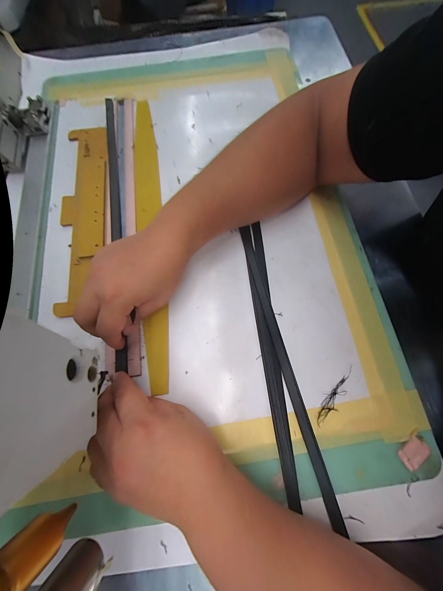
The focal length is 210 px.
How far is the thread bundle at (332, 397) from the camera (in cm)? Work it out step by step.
Edges: (351, 369), (317, 425)
True size ≈ 7.4 cm
Size in the image = √((351 − 317)² + (425 − 369)²) = 66 px
Distance from the camera = focal length × true size / size in the image = 210 × 7.4 / 66 = 23.5 cm
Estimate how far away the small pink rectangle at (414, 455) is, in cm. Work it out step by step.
Edges: (424, 441), (402, 463)
True size ≈ 3.3 cm
Size in the image = √((424 − 402)² + (463 − 441)²) = 31 px
Distance from the camera = focal length × true size / size in the image = 210 × 3.3 / 31 = 22.4 cm
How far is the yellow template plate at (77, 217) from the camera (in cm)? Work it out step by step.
Edges: (87, 128), (71, 316)
True size ≈ 28.1 cm
Size in the image = √((87 − 71)² + (316 − 128)²) = 189 px
Distance from the camera = focal length × true size / size in the image = 210 × 28.1 / 189 = 31.2 cm
